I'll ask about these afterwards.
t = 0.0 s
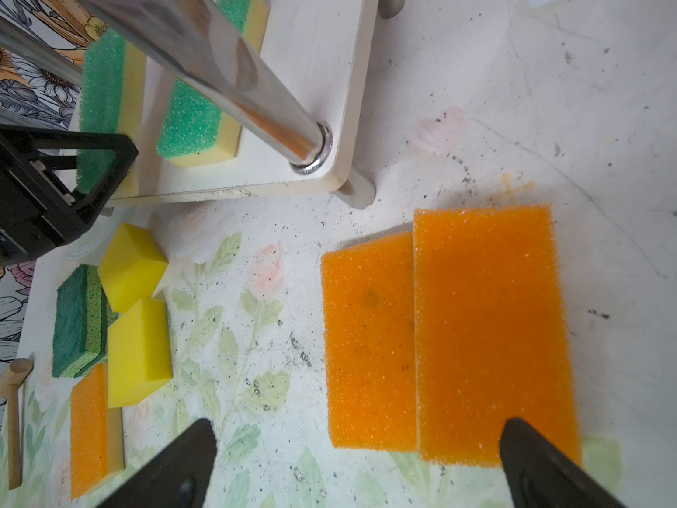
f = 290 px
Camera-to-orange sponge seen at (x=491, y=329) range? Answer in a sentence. The orange sponge seen at (x=491, y=329) is at a depth of 133 mm.
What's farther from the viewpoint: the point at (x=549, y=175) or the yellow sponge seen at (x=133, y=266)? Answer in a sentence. Of the point at (x=549, y=175) and the yellow sponge seen at (x=133, y=266), the more remote from the camera is the yellow sponge seen at (x=133, y=266).
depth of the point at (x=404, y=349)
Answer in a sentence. Seen from the camera, the point at (x=404, y=349) lies at a depth of 162 mm.
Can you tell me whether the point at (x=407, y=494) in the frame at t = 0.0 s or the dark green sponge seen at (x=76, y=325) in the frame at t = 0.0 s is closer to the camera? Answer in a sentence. Between the point at (x=407, y=494) in the frame at t = 0.0 s and the dark green sponge seen at (x=76, y=325) in the frame at t = 0.0 s, the one more in the foreground is the point at (x=407, y=494) in the frame at t = 0.0 s.
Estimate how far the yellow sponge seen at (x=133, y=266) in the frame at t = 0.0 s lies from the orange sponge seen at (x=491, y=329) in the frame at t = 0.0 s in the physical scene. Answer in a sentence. In the real scene, the orange sponge seen at (x=491, y=329) in the frame at t = 0.0 s and the yellow sponge seen at (x=133, y=266) in the frame at t = 0.0 s are separated by 365 mm, point to point.
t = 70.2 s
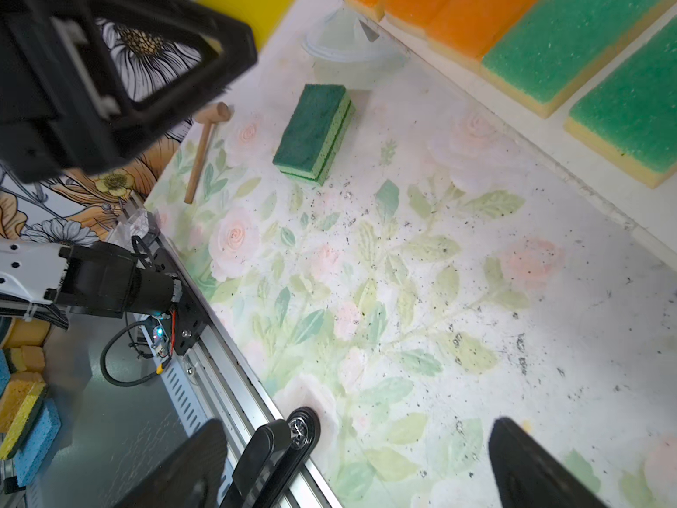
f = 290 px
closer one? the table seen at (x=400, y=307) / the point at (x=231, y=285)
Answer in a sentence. Of the table seen at (x=400, y=307) and the point at (x=231, y=285), the shallower in depth is the table seen at (x=400, y=307).
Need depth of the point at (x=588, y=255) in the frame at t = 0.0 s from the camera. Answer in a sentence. The point at (x=588, y=255) in the frame at t = 0.0 s has a depth from the camera of 141 mm.
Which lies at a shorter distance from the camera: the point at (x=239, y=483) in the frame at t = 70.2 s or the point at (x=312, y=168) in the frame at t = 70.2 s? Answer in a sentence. Between the point at (x=239, y=483) in the frame at t = 70.2 s and the point at (x=312, y=168) in the frame at t = 70.2 s, the one closer to the camera is the point at (x=239, y=483) in the frame at t = 70.2 s.
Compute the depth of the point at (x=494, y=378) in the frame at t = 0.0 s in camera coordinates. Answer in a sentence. From where the picture was taken, the point at (x=494, y=378) in the frame at t = 0.0 s is about 128 mm away.
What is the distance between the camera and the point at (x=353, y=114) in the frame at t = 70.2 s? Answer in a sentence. From the lens, the point at (x=353, y=114) in the frame at t = 70.2 s is about 414 mm away.
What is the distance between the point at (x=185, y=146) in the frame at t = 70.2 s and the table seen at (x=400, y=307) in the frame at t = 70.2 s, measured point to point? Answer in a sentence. The distance separating the point at (x=185, y=146) in the frame at t = 70.2 s and the table seen at (x=400, y=307) in the frame at t = 70.2 s is roughly 558 mm.
